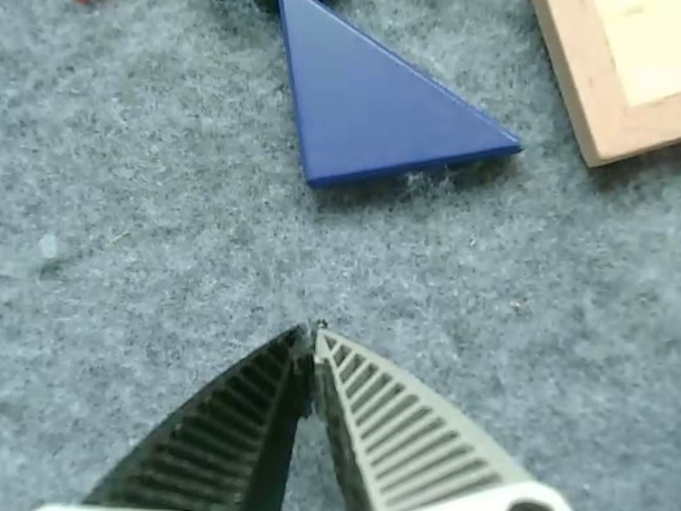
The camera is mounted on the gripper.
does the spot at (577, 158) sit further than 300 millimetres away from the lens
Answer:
Nope.
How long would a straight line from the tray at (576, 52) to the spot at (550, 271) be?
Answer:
47 millimetres.
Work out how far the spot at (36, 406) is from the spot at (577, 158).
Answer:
138 millimetres.
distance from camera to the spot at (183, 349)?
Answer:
138 millimetres.
